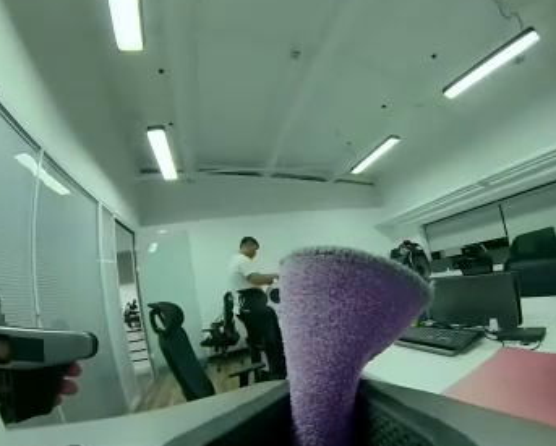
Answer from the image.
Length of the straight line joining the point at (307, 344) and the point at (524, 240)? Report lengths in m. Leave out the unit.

1.85

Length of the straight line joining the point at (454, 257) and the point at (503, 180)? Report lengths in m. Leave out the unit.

1.71

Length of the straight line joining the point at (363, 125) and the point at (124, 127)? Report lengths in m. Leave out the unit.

3.69

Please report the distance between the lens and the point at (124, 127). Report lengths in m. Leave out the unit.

3.43

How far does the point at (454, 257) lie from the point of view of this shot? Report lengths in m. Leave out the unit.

3.77

